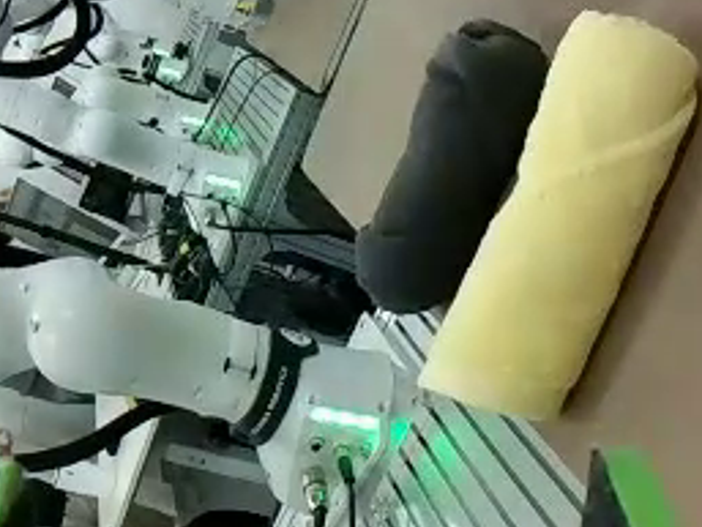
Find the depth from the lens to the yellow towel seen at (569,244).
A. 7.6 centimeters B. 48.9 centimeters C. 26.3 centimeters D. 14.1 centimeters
B.
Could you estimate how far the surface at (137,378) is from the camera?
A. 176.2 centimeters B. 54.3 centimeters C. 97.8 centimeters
C.
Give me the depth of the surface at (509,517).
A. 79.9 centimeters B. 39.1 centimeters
A.
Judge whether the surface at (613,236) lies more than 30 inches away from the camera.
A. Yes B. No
B.
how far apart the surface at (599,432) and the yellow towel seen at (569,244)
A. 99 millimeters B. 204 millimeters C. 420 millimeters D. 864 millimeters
A.
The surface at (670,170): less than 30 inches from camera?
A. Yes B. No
A.
